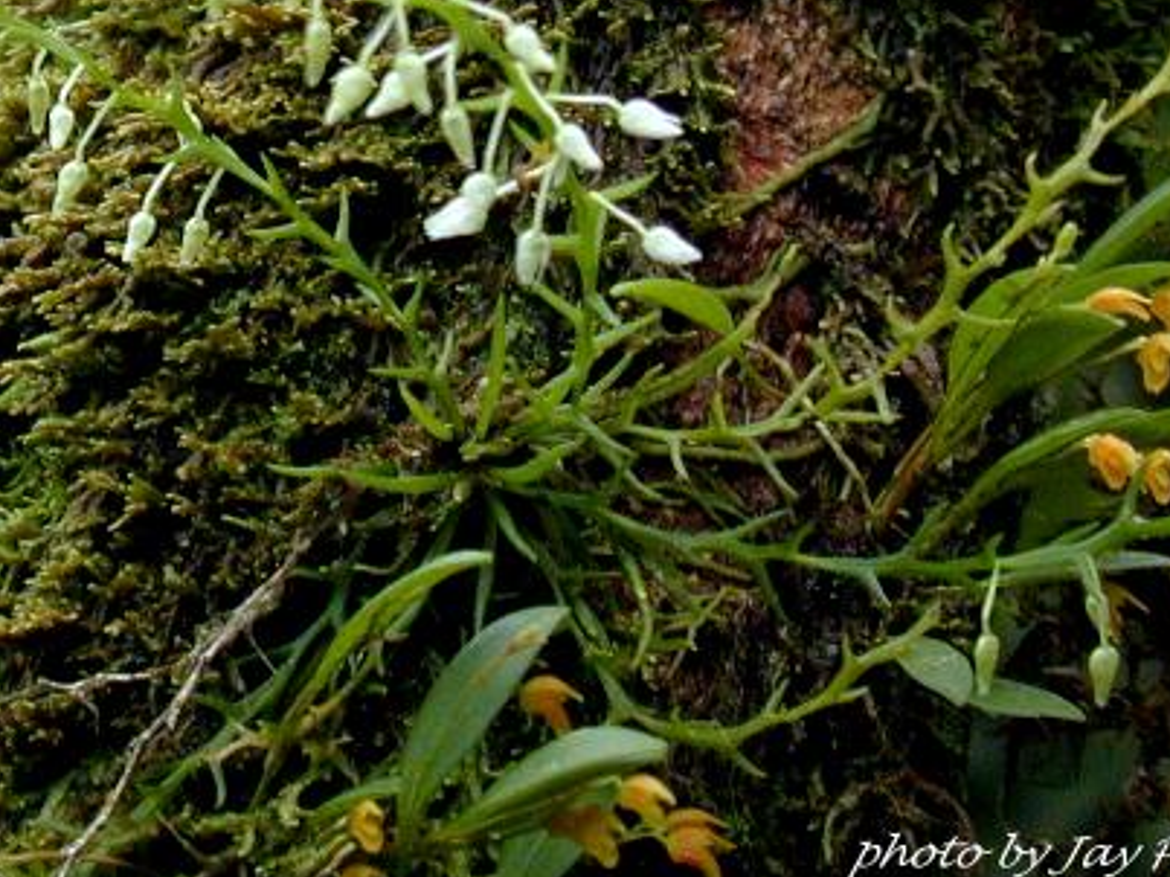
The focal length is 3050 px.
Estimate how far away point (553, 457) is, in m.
0.216
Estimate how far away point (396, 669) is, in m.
0.221
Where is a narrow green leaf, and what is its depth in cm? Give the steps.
Location: (553, 779)
Opposite edges: (434, 837), (651, 736)
Span in pixels = sqrt((651 - 434)^2 + (837 - 736)^2) = 239 px
Actual span ≈ 1.6 cm
Distance from the camera = focal length * actual span / span in pixels = 3050 * 1.6 / 239 = 20.4 cm
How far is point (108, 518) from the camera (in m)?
0.229
